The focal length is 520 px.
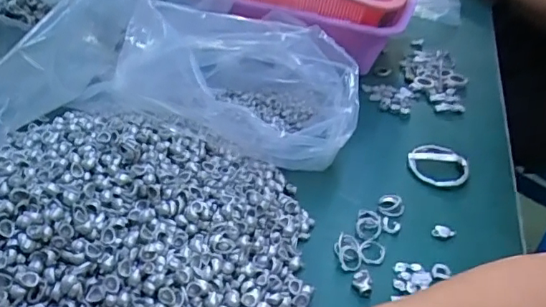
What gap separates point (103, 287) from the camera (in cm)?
33.7

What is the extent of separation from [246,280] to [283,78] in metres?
0.274

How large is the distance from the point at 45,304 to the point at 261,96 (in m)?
0.339

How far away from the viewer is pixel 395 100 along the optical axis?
617 millimetres

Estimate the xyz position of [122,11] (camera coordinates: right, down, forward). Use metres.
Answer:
(-0.183, -0.174, 0.619)

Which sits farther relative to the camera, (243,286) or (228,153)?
(228,153)

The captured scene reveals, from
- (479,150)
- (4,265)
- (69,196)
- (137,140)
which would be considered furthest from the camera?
(479,150)

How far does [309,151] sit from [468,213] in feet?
0.512

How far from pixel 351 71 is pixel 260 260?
0.203 m

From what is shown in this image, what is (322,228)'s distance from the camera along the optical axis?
1.503 feet

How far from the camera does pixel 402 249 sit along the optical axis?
448 millimetres

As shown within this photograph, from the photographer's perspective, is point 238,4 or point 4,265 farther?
point 238,4

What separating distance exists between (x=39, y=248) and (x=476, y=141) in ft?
1.448

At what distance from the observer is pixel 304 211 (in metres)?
0.469

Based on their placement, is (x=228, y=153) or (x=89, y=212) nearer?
(x=89, y=212)

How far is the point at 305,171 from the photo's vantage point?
0.512 meters

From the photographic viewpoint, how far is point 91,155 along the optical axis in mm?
408

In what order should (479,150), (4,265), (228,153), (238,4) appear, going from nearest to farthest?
(4,265)
(228,153)
(479,150)
(238,4)

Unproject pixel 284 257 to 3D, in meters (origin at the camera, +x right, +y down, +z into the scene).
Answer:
(0.009, 0.084, 0.419)

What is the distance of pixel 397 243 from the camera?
454 millimetres

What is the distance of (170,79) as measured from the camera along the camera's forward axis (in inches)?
19.04

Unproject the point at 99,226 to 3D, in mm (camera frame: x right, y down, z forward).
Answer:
(-127, 53, 368)

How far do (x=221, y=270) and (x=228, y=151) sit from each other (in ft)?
0.447
